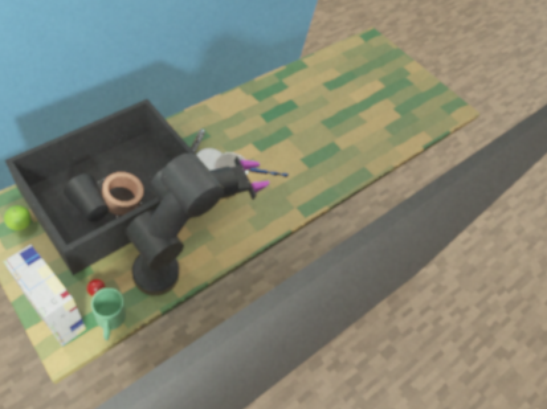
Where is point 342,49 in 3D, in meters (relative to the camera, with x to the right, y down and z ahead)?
(0.239, -0.550, 1.728)

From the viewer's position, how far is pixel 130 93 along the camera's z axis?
1.651 meters

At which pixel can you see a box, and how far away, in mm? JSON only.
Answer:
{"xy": [45, 294], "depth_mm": 858}

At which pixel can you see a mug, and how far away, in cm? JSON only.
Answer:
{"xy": [106, 307], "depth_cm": 104.9}

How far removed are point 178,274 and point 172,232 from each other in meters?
0.199

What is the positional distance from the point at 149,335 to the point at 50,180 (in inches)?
35.84

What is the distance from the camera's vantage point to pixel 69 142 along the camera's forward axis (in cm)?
116.3

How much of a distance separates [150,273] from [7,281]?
0.340 meters

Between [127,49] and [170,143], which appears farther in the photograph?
[127,49]

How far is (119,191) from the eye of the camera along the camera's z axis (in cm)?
121.6

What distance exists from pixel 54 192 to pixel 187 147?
0.367m

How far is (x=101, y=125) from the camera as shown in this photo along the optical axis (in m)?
1.198

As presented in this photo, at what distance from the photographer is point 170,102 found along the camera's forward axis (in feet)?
6.031

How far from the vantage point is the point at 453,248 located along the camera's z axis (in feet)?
7.960

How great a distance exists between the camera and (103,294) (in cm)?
100.9

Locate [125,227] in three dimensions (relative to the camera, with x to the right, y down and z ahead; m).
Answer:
(-0.348, 0.053, 1.076)

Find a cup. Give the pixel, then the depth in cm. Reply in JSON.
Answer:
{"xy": [86, 197], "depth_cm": 110.6}

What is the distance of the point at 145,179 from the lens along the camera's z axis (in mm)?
1262
